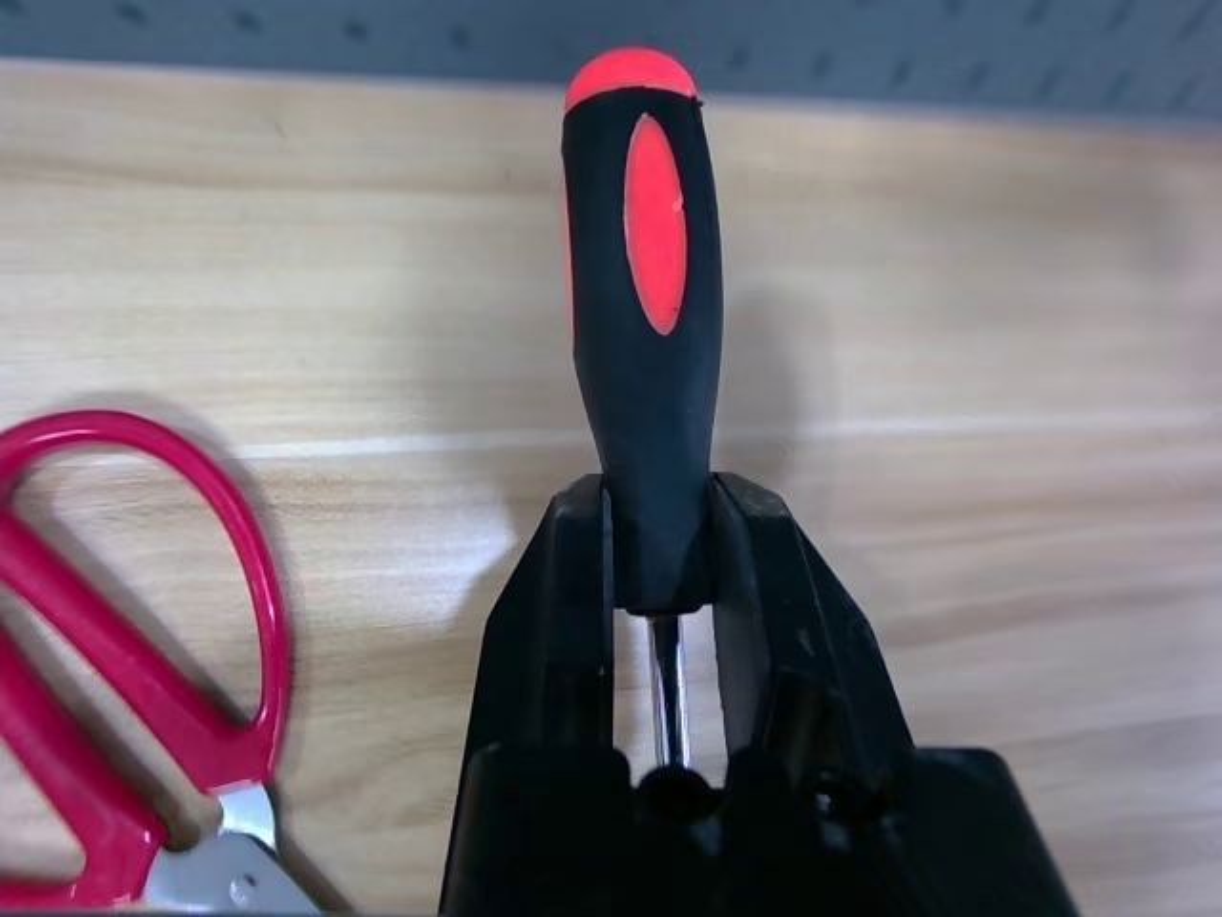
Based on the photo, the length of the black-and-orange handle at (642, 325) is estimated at 0.09 m.
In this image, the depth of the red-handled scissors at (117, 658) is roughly 0.15 m.
